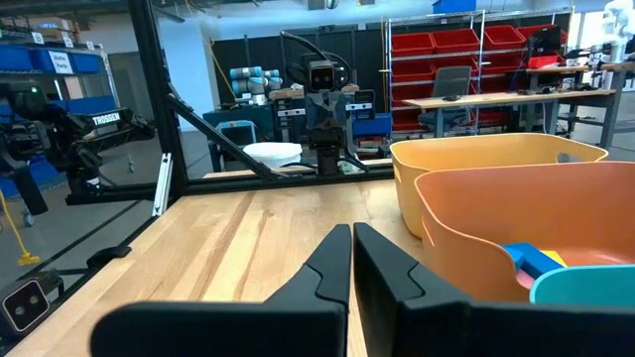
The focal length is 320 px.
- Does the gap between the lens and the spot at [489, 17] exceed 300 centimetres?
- yes
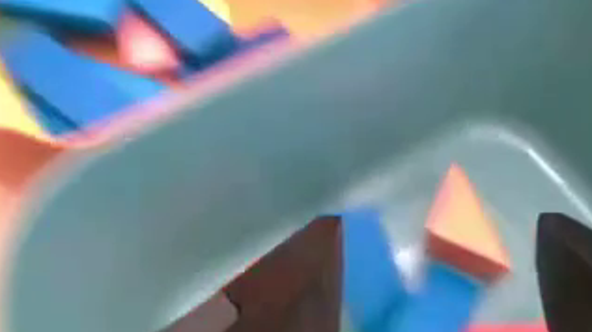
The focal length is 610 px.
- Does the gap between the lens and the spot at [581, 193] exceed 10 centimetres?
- yes
